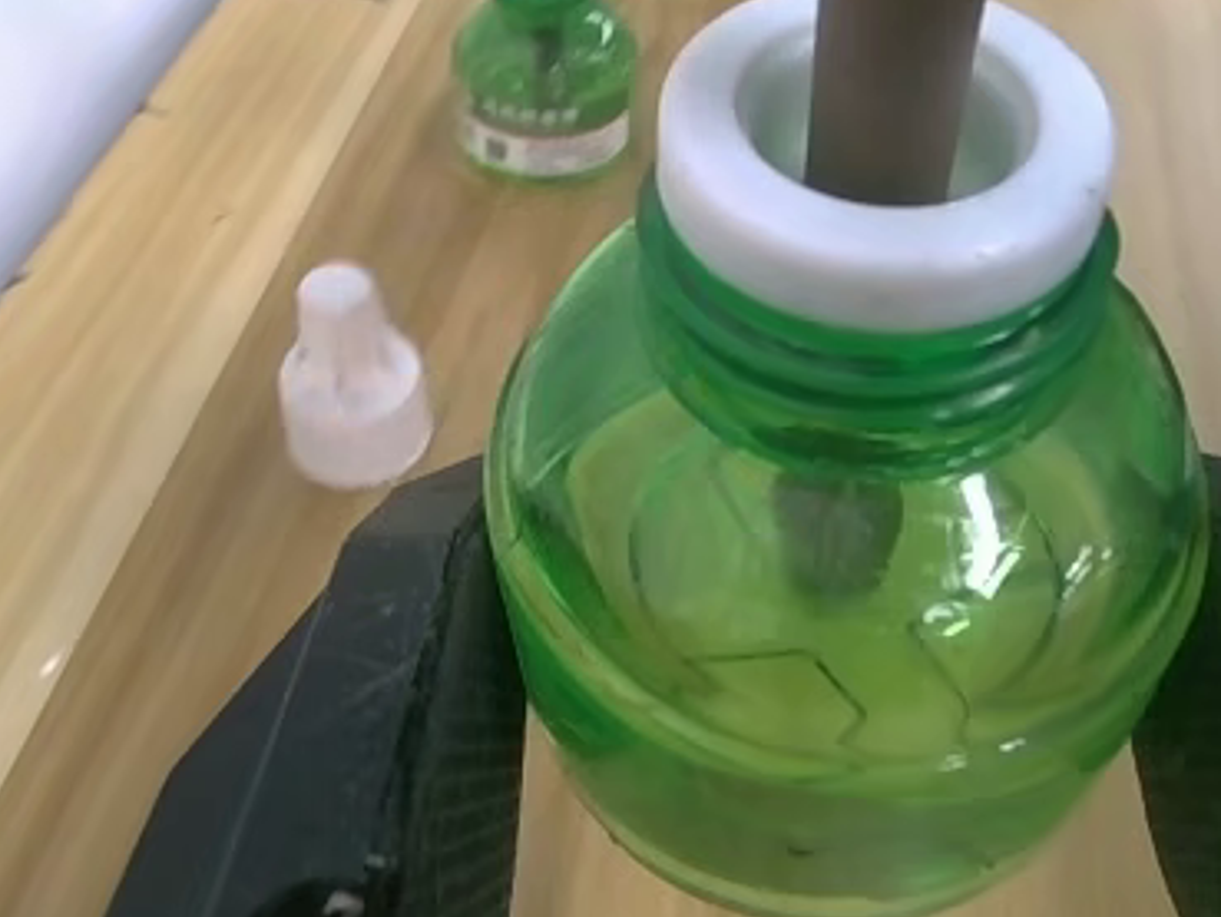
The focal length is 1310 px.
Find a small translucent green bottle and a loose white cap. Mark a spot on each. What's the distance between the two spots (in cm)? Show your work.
Small translucent green bottle: pixel (848, 574), depth ≈ 6.9 cm
Loose white cap: pixel (352, 382), depth ≈ 22.9 cm
Gap across the image ≈ 7.1 cm
Depth gap = 22.9 - 6.9 = 16.0 cm
Distance = sqrt(gap across the image^2 + depth gap^2) = sqrt(7.1^2 + 16.0^2) = 17.5 cm
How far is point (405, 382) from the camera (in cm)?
23.6
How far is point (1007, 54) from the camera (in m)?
0.072
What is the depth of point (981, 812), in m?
0.075
